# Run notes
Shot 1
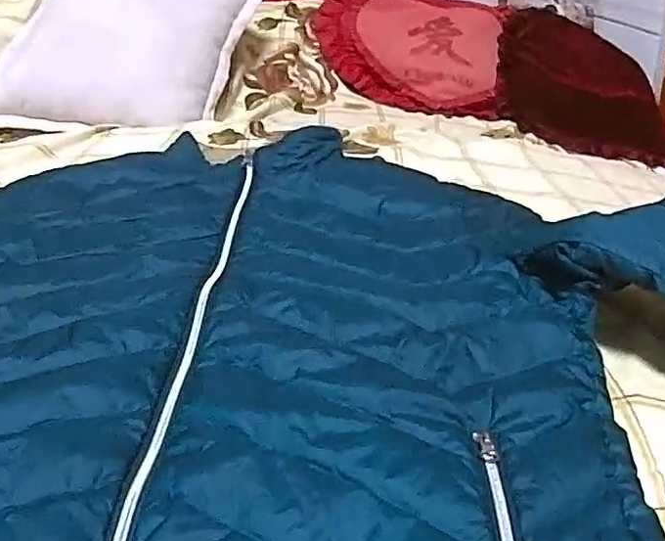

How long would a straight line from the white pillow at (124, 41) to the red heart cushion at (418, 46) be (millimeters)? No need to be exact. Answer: About 577 mm apart.
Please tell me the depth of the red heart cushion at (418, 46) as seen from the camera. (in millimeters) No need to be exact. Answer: About 1167 mm from the camera.
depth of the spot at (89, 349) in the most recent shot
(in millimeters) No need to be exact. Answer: Approximately 344 mm.
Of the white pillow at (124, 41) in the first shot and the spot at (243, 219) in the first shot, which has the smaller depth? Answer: The spot at (243, 219) in the first shot is the nearer one.
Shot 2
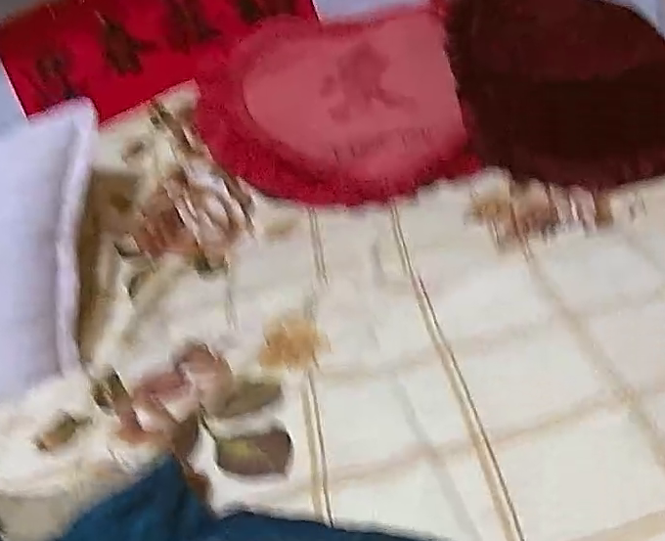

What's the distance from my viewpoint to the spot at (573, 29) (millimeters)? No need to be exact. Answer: The spot at (573, 29) sits about 850 mm away.
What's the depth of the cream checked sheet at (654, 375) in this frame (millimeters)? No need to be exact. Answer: It's about 370 mm away.
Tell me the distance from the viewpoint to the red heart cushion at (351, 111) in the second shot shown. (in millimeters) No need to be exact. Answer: Around 816 mm.
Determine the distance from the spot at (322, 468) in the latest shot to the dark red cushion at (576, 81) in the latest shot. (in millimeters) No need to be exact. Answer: They're about 717 mm apart.
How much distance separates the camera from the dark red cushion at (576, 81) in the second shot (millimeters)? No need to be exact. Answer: Roughly 817 mm.
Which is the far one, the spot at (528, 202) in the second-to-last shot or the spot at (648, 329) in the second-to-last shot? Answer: It would be the spot at (528, 202) in the second-to-last shot.
